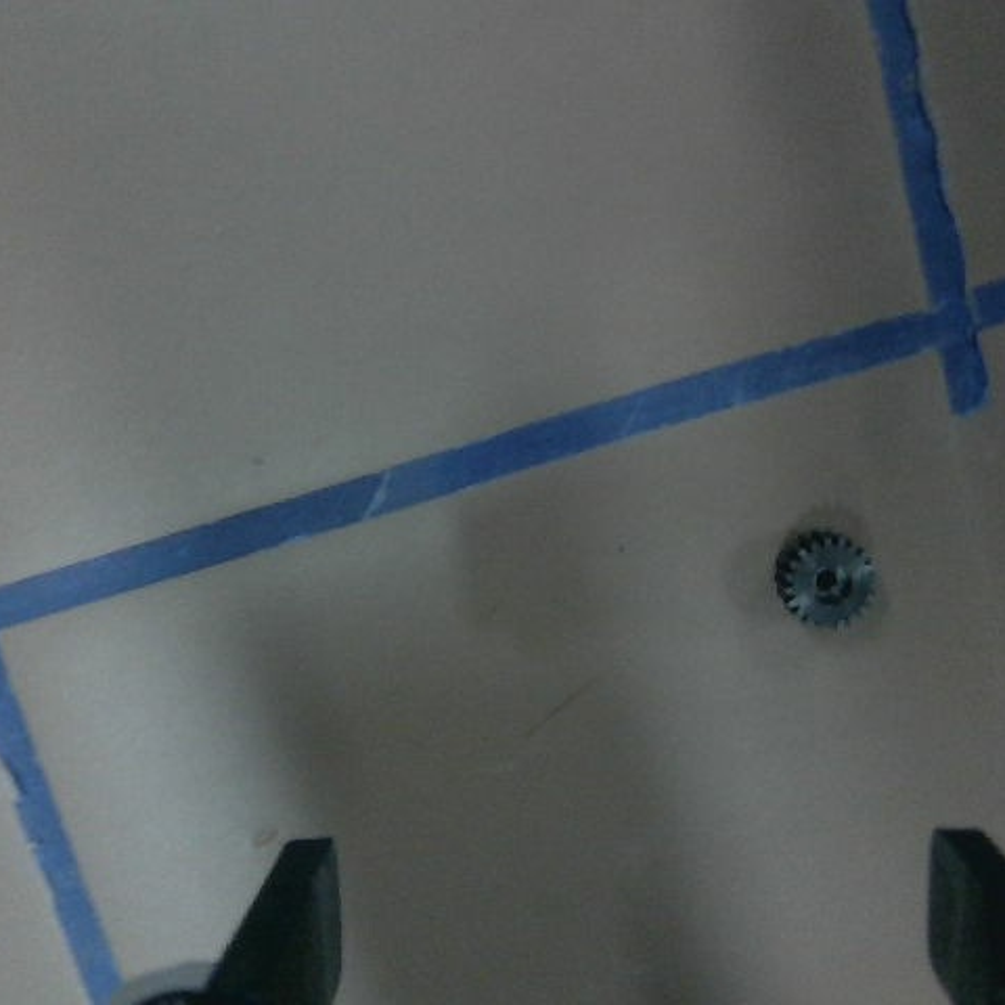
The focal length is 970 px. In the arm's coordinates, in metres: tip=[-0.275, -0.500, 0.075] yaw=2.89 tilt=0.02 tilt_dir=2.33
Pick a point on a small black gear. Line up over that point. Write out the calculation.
Small black gear: at (823, 570)
Where the gripper would land: (599, 701)
Gap right in the image ≈ 0.054 m
Gap up in the image ≈ 0.031 m
Image right, in the arm's axes = (cos(yaw), sin(yaw)) = (cos(2.89), sin(2.89)) = (-0.969, 0.249)
Image up, in the arm's axes = (-sin(yaw), cos(yaw)) = (-0.249, -0.969)
Move = gap right * image right + gap up * image up = 0.054 * (-0.969, 0.249) + 0.031 * (-0.249, -0.969) = (-0.060, -0.017) m
Goal = tip + move = (-0.275, -0.500) + (-0.060, -0.017) = (-0.335, -0.517) m
Distance to move = sqrt((-0.060)^2 + (-0.017)^2) = 0.062 m
Already lined up (within 0.02 m)? 0.062 >= 0.02, so no
